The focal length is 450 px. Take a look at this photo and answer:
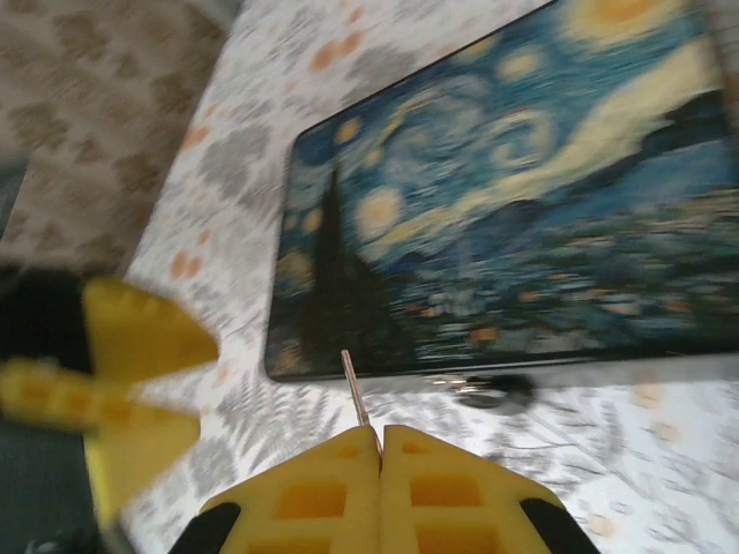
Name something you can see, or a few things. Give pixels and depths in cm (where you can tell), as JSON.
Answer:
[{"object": "thin grey key", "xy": [356, 388]}, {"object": "padlock", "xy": [494, 390], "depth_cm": 22.0}]

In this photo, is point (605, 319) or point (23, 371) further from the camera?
point (605, 319)

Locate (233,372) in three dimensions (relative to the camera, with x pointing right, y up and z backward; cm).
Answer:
(-13.3, -9.1, -42.9)

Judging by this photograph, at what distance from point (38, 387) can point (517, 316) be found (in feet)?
0.558

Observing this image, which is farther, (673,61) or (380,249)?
(380,249)

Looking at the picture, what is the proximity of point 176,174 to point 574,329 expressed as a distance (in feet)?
2.083

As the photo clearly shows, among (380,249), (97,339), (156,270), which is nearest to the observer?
(97,339)

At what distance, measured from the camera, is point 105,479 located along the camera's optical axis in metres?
0.136

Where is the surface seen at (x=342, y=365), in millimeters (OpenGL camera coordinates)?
(-16, -46, -232)

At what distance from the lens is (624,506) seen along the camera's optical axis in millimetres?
211

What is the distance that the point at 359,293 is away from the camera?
24.0 centimetres

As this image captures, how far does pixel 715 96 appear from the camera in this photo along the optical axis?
16.1 centimetres

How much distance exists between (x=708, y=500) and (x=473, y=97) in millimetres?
215

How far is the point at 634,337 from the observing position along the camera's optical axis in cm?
15.5

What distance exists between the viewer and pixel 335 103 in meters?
0.460

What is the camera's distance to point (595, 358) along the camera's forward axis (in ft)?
0.526

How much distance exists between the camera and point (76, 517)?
0.458ft

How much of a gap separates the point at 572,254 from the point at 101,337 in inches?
8.02
